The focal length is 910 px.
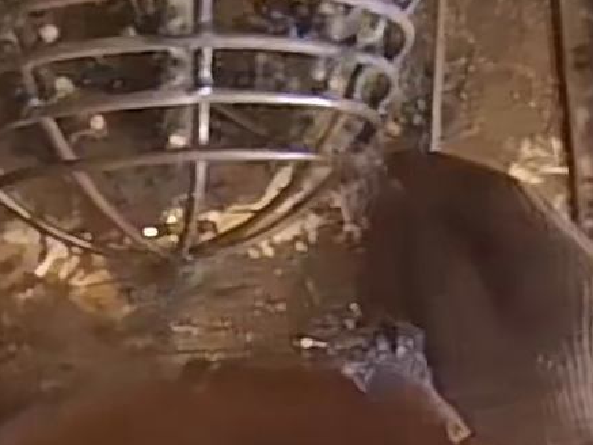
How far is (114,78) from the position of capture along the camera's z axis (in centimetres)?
41.5

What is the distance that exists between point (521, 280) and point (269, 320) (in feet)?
0.40

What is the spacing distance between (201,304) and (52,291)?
0.07 meters

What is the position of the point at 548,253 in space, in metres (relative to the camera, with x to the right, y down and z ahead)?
(0.094, 0.011, 0.362)

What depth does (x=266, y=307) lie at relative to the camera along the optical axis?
1.414 feet

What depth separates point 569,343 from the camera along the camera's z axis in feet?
1.19

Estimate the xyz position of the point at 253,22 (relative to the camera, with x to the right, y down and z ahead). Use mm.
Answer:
(-21, -94, 426)

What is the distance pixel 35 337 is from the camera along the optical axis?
0.40 m

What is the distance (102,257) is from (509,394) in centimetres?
18.2

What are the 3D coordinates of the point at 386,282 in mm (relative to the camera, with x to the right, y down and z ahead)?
(42, 29, 451)

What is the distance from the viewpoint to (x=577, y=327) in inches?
14.21

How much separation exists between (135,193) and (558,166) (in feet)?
0.69

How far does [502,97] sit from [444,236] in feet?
0.39

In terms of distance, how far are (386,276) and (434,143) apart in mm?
69

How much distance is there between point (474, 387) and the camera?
1.218 feet

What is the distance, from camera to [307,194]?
1.445 ft

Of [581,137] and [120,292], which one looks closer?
[120,292]

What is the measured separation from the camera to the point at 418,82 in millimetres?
452

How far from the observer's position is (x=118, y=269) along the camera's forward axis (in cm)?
41.3

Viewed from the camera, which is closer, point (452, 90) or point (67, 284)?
point (67, 284)
